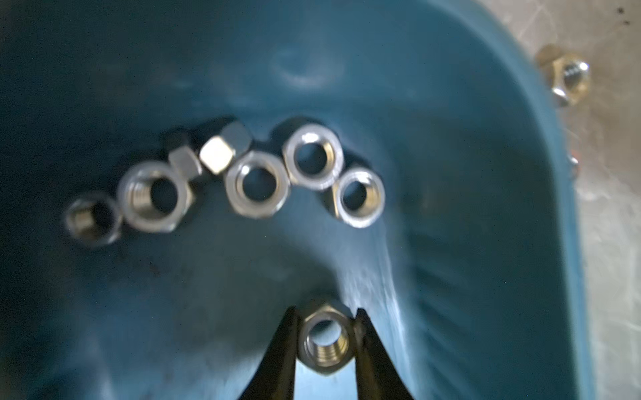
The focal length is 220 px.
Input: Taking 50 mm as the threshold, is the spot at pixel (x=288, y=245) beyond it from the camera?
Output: Yep.
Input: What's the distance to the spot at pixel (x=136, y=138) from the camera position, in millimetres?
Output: 77
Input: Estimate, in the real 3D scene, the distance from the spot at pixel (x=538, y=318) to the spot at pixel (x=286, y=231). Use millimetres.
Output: 87
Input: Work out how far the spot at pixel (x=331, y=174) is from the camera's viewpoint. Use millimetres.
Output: 92
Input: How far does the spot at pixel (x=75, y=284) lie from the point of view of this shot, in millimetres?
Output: 84
